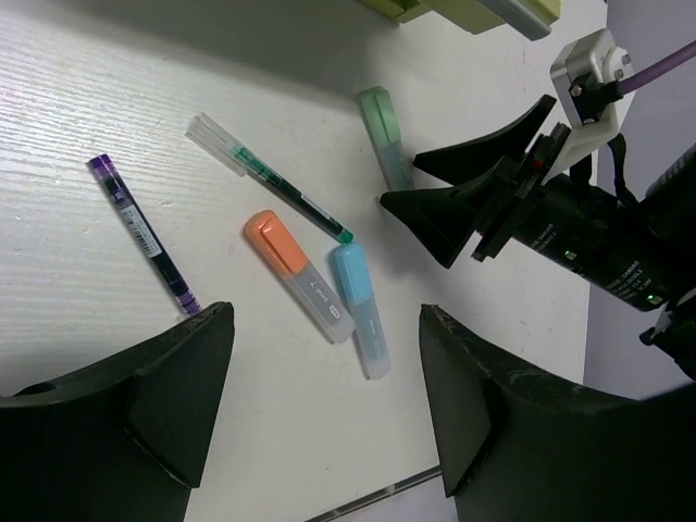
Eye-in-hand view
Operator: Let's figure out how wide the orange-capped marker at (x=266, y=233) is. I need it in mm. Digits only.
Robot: 21
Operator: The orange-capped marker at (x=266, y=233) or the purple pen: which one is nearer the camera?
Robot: purple pen
